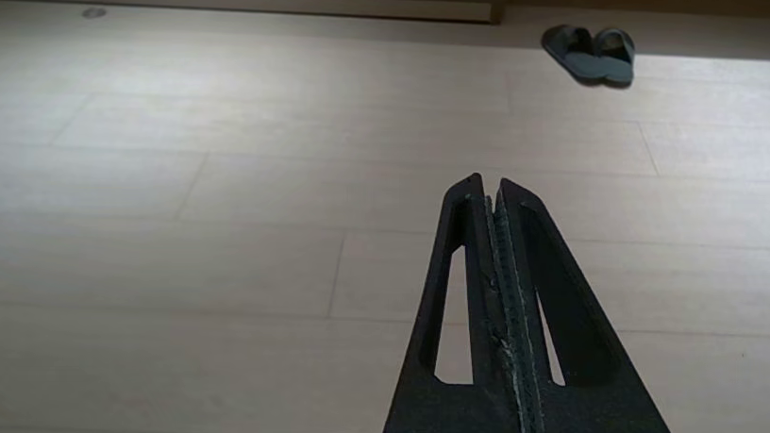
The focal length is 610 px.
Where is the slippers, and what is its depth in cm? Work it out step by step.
Position in the image: (589, 54)
Edge pixels: (546, 52), (634, 59)
Span in pixels = sqrt((634 - 546)^2 + (59 - 52)^2) = 88 px
True span ≈ 22.1 cm
Distance from the camera = focal length * true span / span in pixels = 610 * 22.1 / 88 = 153.2 cm
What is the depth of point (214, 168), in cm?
116.9
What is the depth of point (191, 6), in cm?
165.2
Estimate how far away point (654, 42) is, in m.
1.641
